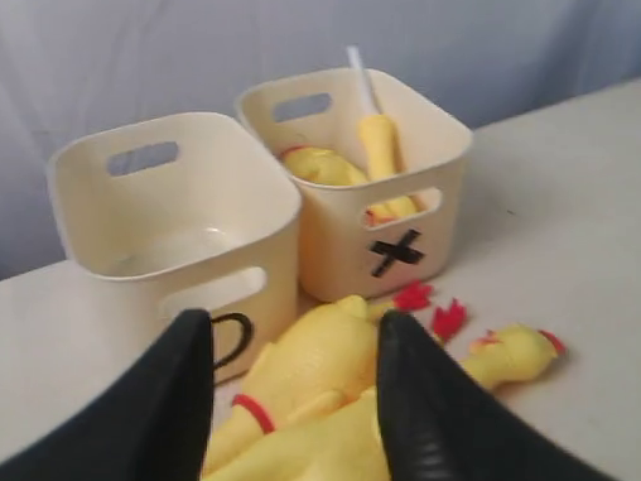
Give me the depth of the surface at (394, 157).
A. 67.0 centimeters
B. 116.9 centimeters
A.
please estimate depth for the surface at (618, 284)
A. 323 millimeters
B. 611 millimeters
B.
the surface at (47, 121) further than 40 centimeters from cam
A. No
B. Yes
B.
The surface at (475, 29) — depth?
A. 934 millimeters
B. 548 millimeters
A.
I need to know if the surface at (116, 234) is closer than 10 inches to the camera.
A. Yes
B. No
B.
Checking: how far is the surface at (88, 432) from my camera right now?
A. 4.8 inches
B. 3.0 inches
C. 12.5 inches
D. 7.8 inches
B.
